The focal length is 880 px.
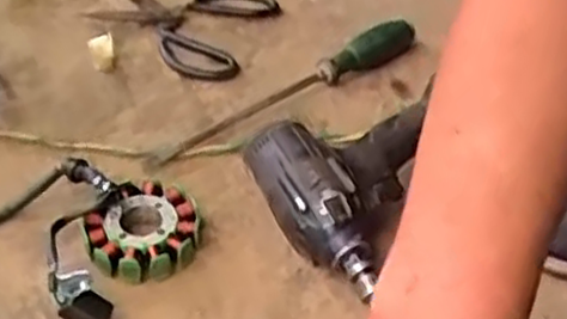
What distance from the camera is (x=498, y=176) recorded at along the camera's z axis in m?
0.365

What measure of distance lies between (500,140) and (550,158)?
0.023m

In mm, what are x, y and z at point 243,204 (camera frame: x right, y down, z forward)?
(-32, 36, 699)

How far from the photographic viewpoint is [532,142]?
0.368 metres

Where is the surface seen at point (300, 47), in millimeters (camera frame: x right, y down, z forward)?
(18, -118, 935)

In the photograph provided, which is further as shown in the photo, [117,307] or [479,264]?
[117,307]

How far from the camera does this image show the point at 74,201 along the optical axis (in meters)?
0.684

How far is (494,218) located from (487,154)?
0.089 ft

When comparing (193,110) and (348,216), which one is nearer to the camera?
(348,216)

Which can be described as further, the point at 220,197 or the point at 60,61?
the point at 60,61

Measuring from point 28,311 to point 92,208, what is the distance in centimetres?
8.7

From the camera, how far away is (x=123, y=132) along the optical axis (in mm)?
777

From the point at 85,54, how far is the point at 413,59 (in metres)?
0.325

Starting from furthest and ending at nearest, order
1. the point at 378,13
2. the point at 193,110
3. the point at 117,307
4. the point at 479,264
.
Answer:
1. the point at 378,13
2. the point at 193,110
3. the point at 117,307
4. the point at 479,264

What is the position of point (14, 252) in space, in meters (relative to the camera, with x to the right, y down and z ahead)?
(-0.202, 0.070, 0.661)

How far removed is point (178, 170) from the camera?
0.738 meters

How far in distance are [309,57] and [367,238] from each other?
1.077ft

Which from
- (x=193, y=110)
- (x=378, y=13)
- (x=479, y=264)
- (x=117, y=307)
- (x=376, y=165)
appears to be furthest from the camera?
(x=378, y=13)

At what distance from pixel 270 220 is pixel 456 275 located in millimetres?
339

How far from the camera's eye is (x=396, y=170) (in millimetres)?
700

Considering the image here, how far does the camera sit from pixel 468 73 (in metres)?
0.380

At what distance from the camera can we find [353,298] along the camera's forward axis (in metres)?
0.646

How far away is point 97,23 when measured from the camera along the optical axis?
0.891m
